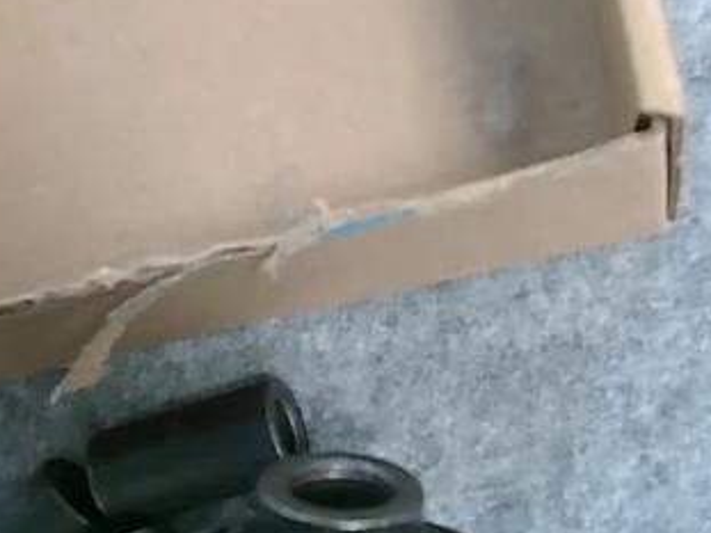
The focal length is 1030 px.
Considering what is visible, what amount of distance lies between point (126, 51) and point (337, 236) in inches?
3.66

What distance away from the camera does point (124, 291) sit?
5.76 inches

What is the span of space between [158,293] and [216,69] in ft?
0.227

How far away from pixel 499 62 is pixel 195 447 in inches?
3.35

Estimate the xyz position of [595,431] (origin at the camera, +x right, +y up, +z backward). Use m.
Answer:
(0.040, -0.027, -0.168)

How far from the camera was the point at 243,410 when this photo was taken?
0.171 m

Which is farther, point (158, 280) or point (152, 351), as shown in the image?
point (152, 351)

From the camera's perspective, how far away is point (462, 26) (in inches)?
7.40

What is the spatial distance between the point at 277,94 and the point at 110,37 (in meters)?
0.038

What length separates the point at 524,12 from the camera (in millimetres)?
185

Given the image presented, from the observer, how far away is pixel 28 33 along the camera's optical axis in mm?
215

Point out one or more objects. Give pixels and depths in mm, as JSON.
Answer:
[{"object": "short black cylindrical metal sleeve", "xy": [332, 492], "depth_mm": 125}, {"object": "open brown cardboard box", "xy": [389, 259], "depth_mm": 155}]

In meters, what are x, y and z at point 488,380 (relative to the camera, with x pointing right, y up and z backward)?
(0.023, -0.020, -0.175)

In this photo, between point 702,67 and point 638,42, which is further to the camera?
point 702,67

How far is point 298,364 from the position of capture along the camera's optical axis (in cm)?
18.6

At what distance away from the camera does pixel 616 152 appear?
0.124 metres

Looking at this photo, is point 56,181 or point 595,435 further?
point 56,181

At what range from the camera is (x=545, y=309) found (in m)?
0.175
